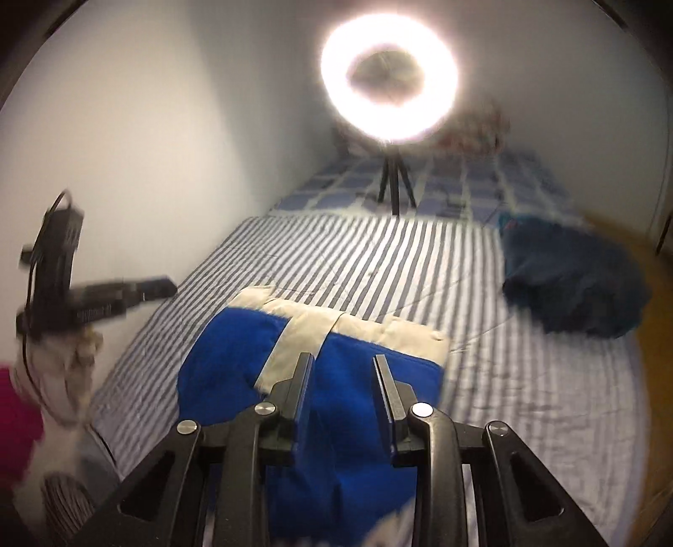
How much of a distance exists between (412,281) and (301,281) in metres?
0.19

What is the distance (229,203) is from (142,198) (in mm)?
274

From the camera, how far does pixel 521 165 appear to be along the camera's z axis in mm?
793

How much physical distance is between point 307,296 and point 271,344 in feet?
0.44

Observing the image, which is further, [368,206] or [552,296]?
[368,206]

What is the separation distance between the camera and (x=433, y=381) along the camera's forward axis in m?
0.22

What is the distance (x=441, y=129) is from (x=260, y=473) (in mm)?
1112

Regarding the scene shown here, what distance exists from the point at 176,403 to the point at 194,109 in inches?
26.63

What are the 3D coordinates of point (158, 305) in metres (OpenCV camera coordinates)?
(-0.429, 0.034, 0.525)

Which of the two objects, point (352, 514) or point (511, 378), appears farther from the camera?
point (511, 378)

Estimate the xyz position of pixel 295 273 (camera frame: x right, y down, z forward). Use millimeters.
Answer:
(-73, -32, 473)

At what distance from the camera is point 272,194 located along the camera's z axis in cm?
82.5

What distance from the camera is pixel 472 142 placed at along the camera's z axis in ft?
2.63

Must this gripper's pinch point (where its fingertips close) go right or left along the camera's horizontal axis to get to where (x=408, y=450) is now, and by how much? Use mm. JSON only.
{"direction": "right", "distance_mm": 21}

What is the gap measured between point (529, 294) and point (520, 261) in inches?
2.01

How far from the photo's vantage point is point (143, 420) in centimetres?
28.2

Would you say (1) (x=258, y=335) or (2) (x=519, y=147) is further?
(2) (x=519, y=147)

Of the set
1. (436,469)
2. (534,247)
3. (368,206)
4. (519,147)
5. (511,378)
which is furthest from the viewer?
(519,147)

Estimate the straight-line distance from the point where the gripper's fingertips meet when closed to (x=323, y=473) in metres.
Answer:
0.14

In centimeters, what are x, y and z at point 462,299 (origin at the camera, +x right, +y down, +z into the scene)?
(18.7, 1.2, 35.2)

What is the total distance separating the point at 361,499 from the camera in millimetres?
165

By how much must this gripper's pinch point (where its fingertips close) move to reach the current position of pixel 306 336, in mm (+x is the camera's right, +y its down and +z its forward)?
(-36, 18, 177)

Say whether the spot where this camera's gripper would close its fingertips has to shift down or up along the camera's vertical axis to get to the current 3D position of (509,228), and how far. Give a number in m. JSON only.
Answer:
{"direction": "up", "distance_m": 0.139}

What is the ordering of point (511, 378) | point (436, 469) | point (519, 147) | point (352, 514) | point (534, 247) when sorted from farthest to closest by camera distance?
1. point (519, 147)
2. point (534, 247)
3. point (511, 378)
4. point (352, 514)
5. point (436, 469)

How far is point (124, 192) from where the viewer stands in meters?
0.40

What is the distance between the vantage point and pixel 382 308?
372mm

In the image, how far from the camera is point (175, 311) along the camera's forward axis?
1.507 ft
